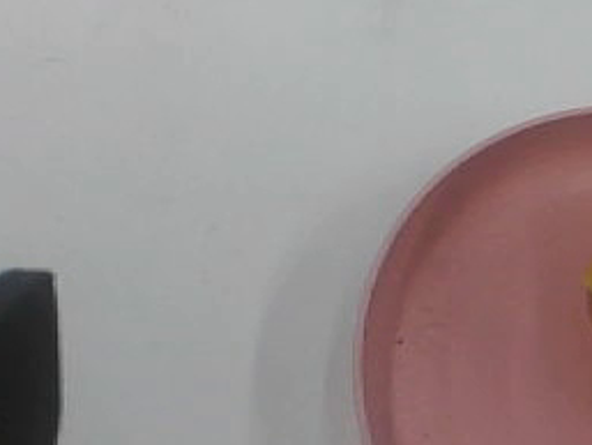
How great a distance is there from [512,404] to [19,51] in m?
0.259

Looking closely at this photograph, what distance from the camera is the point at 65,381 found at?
15.95 inches

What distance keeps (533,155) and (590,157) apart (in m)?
0.022

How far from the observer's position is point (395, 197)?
43.5 cm

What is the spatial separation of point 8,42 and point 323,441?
232 mm

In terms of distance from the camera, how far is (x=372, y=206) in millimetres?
433

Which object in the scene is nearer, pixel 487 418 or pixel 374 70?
pixel 487 418

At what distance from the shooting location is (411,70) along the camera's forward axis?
0.472 metres

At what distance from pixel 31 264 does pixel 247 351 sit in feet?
0.291

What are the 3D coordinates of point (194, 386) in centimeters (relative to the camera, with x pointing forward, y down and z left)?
(39.7, 5.3, 3.3)

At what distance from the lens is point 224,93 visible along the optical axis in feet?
1.557

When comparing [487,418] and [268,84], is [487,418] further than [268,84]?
No

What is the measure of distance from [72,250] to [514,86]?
18.3 cm

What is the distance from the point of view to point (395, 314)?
0.391m

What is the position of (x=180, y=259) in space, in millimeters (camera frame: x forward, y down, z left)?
(428, 13, 41)

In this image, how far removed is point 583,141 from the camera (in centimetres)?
41.6

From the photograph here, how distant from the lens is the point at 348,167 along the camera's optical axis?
0.445 m

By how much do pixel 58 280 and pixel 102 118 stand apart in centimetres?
7.6

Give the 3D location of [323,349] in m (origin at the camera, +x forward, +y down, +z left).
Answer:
(0.400, 0.042, -0.010)

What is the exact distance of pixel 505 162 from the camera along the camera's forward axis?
0.414 m
